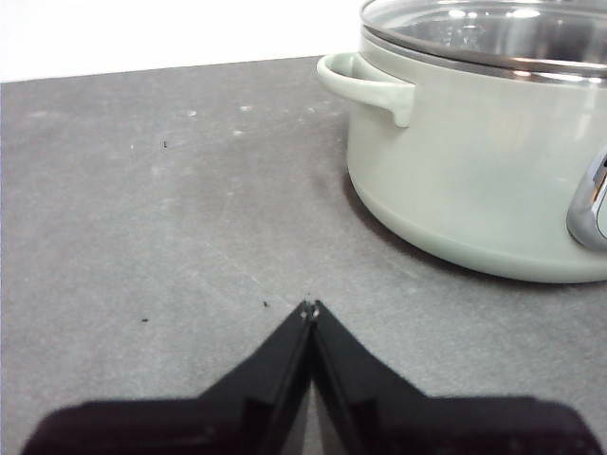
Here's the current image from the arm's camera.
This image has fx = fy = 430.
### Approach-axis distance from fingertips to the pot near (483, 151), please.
0.105 m

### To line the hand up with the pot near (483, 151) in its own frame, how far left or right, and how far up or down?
0.088 m right, 0.032 m up

